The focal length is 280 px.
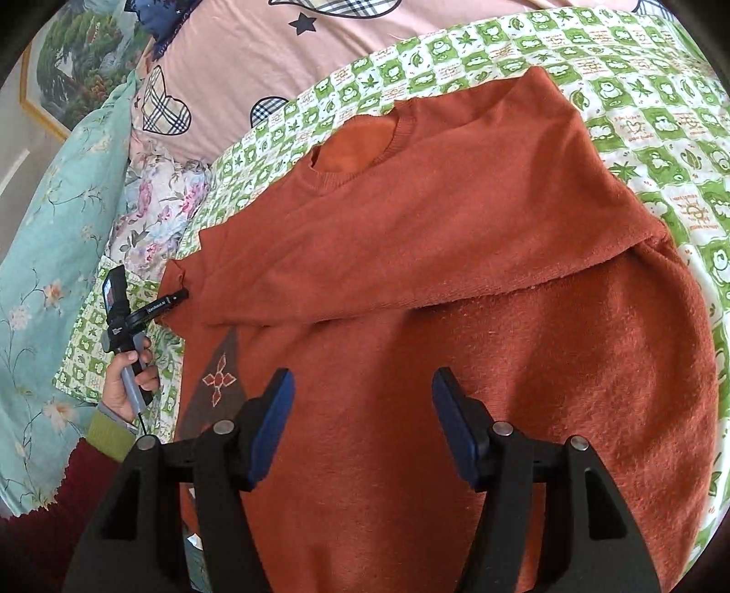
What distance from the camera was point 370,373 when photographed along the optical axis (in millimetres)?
172

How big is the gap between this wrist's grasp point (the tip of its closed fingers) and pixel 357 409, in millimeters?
47

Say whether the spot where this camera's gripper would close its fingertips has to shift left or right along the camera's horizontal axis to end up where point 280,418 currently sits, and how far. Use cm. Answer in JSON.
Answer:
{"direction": "left", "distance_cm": 3.1}

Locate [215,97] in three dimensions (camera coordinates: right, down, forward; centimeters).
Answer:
(-30.4, -42.2, 40.9)

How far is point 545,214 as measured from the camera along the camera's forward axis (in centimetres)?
12.8

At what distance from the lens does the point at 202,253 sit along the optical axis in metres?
0.383

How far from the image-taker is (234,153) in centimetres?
50.3

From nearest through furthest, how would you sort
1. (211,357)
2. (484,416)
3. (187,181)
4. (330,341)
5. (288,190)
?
(484,416) < (330,341) < (211,357) < (288,190) < (187,181)

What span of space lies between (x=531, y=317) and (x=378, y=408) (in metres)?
0.100

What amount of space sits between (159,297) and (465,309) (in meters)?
0.539

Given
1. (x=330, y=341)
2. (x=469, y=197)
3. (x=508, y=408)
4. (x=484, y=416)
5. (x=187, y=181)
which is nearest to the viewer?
(x=484, y=416)

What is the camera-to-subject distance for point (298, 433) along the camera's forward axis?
0.178m

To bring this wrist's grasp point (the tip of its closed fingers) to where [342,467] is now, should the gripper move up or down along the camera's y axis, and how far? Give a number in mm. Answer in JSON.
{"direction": "down", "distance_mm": 64}

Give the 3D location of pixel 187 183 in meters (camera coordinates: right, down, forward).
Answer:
(-0.455, -0.306, 0.581)

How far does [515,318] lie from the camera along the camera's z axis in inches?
5.00

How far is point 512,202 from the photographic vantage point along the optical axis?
15.0cm

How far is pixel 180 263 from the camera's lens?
0.507 metres

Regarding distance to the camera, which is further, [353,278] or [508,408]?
[353,278]

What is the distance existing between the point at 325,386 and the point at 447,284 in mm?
105

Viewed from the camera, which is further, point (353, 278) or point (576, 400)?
point (353, 278)

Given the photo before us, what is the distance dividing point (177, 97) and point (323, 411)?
26.88 inches

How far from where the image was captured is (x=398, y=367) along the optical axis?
0.162 meters

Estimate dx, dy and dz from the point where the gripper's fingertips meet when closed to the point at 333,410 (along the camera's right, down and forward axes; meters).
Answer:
(-0.019, 0.036, 0.043)

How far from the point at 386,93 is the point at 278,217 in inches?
9.09

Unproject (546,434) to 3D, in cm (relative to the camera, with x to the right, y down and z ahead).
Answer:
(7.7, 5.6, 8.7)

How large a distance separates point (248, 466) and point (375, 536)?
3.95 inches

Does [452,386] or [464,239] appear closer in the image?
[452,386]
